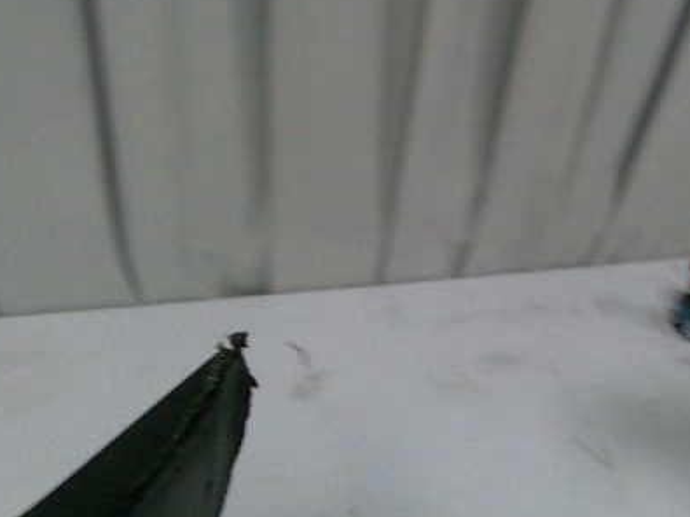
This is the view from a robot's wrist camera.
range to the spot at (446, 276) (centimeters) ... 72.0
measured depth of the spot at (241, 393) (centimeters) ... 10.6
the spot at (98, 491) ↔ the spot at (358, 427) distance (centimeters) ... 50.7
